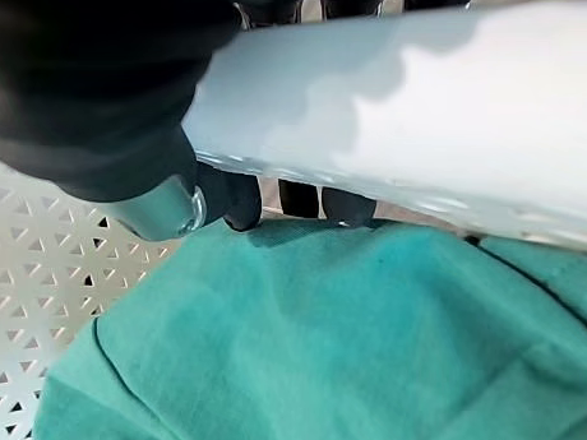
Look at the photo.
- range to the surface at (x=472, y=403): 3.6 in.
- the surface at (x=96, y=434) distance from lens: 5.1 in.
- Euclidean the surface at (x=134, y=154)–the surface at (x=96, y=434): 4.1 in.
